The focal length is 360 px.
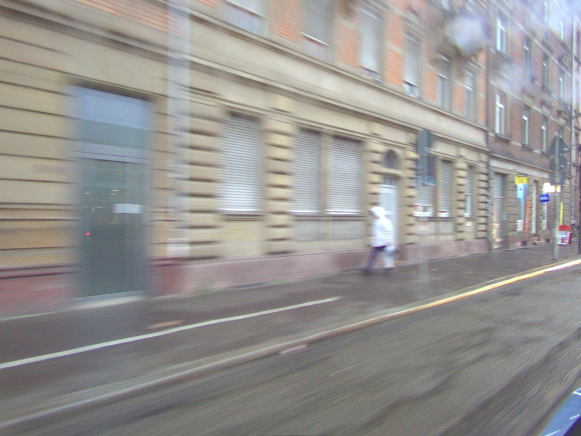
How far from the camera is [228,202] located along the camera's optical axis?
741 centimetres

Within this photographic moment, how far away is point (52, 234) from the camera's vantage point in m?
5.29

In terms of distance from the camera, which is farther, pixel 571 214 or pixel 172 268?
pixel 571 214

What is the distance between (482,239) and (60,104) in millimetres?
14574

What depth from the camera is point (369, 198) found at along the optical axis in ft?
32.5

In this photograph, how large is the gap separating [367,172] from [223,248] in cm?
479

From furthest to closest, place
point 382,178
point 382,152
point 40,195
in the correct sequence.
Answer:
point 382,178 > point 382,152 > point 40,195

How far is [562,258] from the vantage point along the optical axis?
41.1 feet

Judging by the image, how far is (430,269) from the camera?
9.78 meters

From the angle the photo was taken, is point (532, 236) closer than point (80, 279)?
No

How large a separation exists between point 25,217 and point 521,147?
1933cm

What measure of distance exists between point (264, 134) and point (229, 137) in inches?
30.9

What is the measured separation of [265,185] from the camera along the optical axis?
774 centimetres

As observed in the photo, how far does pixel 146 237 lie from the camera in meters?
6.37

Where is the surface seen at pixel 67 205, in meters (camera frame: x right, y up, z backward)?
(-3.33, 0.19, -5.44)

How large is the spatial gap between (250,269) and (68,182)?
11.4 ft

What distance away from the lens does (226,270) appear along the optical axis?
22.9 ft

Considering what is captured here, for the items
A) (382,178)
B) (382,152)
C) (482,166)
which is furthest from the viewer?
(482,166)

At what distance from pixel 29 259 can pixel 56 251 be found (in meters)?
0.32

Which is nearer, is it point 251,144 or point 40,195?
point 40,195

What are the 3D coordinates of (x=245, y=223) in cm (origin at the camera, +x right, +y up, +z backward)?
(-93, -11, -747)

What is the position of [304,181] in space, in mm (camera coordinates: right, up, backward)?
(350, 852, -8719)

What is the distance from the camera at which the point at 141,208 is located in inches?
249
